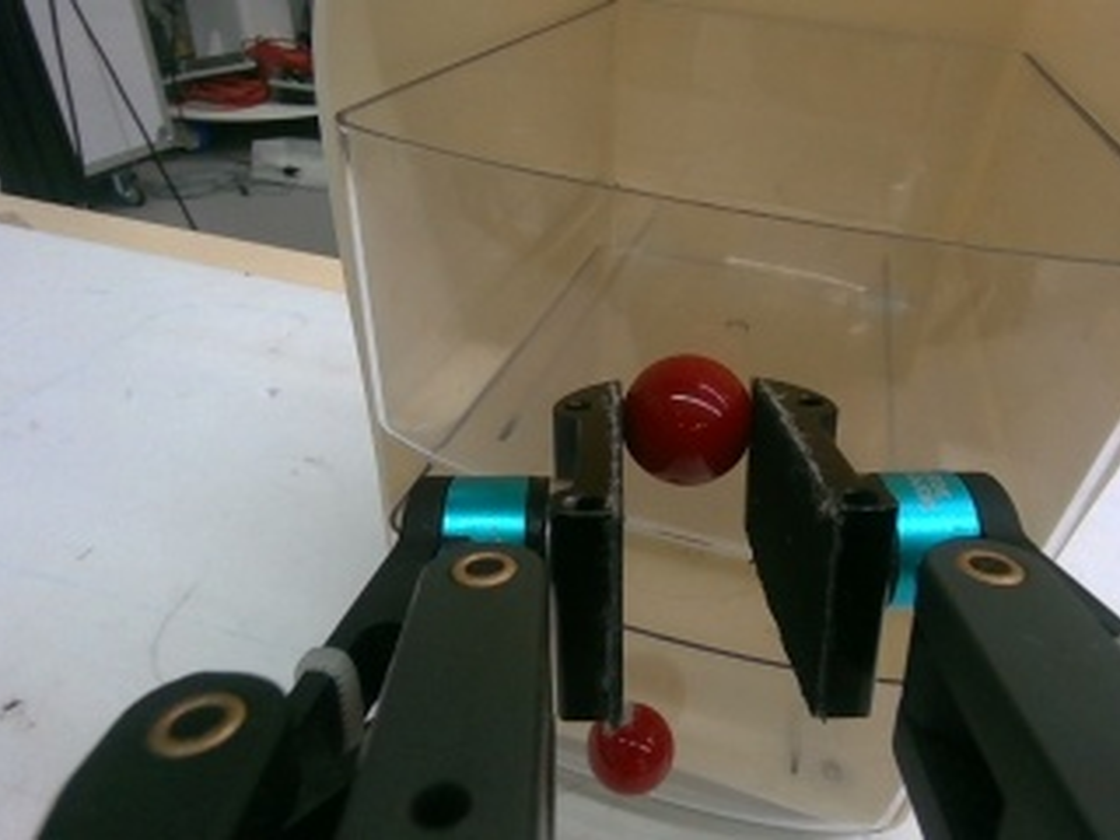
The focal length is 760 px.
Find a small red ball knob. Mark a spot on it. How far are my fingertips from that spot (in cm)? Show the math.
Where the fingertips would meet: at (668, 463), depth ~ 11.2 cm
Small red ball knob: at (631, 750), depth ~ 14.6 cm
Forward = object depth - fingertip depth = 14.6 - 11.2 = 3.4 cm
Right of the fingertips ~ -0.4 cm
Down from the fingertips ~ 5.7 cm
Distance = sqrt(forward**2 + right**2 + down**2) = sqrt(3.4**2 + (-0.4)**2 + 5.7**2) = 6.6 cm
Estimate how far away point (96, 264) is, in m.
0.416
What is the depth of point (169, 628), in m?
0.228
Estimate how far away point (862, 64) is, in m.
0.233
